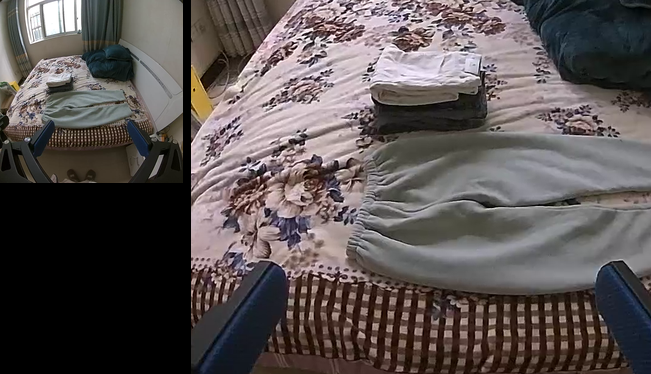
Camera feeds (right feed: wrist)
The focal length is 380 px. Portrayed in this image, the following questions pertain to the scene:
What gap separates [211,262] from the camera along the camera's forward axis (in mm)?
877

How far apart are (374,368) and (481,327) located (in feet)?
0.808

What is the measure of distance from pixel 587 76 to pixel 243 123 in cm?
124.7

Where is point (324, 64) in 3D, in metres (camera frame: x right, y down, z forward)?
(-0.391, -0.479, 1.384)

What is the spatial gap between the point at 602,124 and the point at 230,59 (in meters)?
2.599

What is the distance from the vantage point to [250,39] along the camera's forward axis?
2.353 meters

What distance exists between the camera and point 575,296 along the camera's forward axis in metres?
0.756

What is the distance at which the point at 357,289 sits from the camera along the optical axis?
0.795 metres

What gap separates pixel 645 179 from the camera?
90.2 cm

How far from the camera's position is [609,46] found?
3.491ft

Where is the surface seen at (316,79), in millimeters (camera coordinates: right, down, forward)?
(-402, -401, 1326)

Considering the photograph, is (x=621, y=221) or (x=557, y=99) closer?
(x=621, y=221)

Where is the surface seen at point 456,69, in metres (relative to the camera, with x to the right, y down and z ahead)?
(0.103, -0.344, 1.033)

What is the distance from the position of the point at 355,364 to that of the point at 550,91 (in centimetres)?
102.3

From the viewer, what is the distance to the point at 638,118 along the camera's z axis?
1068 mm

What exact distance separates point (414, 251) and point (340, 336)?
257mm

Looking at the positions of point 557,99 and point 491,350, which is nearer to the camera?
point 491,350

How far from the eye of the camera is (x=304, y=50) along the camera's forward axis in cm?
147.5

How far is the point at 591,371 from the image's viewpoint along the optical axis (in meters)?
0.681

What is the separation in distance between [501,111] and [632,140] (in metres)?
0.430
